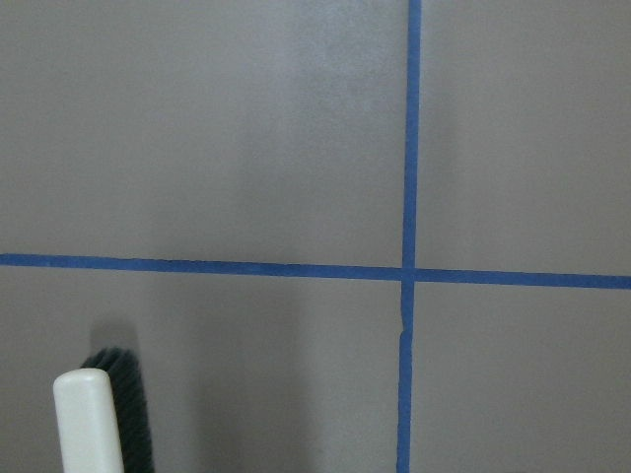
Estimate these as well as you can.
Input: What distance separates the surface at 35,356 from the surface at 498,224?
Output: 38.0cm
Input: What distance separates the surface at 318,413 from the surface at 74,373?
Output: 17.7cm
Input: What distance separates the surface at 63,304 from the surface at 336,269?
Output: 22.0cm
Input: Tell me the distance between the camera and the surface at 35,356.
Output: 36.4cm
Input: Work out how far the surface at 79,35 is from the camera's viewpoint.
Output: 37.4cm
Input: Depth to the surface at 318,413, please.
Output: 35.1cm
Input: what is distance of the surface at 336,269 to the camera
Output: 35.5cm
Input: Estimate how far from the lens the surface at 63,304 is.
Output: 36.5cm
